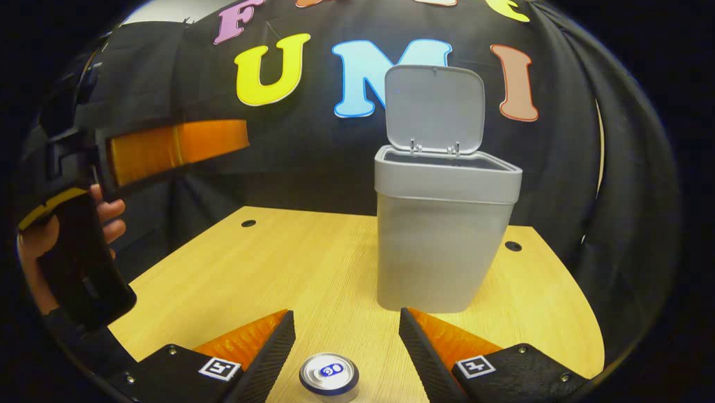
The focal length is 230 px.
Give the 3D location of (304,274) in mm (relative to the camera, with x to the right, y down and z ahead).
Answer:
(-110, 171, 431)

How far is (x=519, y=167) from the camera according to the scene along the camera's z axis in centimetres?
56.8

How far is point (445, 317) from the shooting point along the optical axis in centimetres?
30.2

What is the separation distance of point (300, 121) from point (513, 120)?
66.6 centimetres

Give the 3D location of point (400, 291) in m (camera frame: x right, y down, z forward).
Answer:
(0.067, 0.155, 0.310)

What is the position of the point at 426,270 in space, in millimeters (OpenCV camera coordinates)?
(97, 107, 283)

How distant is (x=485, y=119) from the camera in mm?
528

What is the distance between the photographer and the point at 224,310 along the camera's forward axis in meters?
0.31

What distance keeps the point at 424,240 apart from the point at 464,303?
164mm

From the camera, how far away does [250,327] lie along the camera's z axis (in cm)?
9.8

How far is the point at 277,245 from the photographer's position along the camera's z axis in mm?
545

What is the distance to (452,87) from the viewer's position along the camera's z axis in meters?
0.34

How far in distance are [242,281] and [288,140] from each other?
20.08 inches

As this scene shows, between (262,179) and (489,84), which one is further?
(262,179)

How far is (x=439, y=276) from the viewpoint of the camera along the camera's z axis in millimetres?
282

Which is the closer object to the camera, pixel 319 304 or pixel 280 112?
pixel 319 304

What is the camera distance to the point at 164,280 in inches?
13.84

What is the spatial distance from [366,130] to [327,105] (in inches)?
5.91

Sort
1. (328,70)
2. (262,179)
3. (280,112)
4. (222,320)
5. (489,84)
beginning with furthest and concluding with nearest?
(262,179) → (280,112) → (328,70) → (489,84) → (222,320)

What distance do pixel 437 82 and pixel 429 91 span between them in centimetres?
2.7

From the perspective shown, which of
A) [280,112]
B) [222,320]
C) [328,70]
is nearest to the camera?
[222,320]

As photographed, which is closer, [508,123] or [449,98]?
[449,98]

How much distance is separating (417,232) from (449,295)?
140 millimetres
